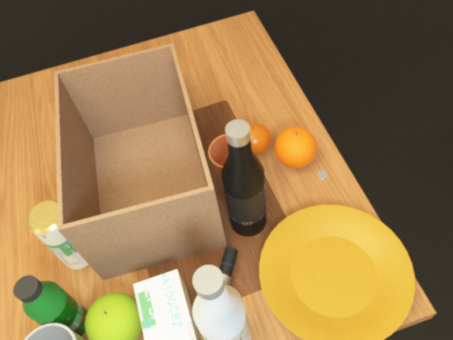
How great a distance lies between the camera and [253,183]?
58.4 centimetres

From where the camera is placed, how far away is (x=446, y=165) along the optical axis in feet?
5.515

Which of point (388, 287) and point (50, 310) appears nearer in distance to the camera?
point (50, 310)

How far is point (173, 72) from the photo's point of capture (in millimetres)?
769

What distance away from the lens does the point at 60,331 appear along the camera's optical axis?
1.912ft

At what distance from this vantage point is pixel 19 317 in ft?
2.170

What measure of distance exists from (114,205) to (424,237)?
118.1cm

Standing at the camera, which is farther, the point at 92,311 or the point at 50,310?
the point at 92,311

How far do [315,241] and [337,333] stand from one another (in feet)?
0.468

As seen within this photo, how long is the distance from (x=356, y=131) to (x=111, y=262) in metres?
1.402

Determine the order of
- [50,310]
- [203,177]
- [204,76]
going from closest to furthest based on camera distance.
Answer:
[50,310] < [203,177] < [204,76]

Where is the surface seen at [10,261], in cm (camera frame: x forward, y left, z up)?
(71.8, 35.4, -14.9)

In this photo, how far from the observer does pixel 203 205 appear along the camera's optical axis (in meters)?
0.579

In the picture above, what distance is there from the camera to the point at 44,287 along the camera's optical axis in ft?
1.783

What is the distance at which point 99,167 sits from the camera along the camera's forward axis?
806 mm

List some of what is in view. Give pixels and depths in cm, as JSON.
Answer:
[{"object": "bottle", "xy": [218, 307], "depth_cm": 44.9}]

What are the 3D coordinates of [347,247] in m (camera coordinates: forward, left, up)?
(0.669, -0.184, -0.118)

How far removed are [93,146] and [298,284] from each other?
45.8cm
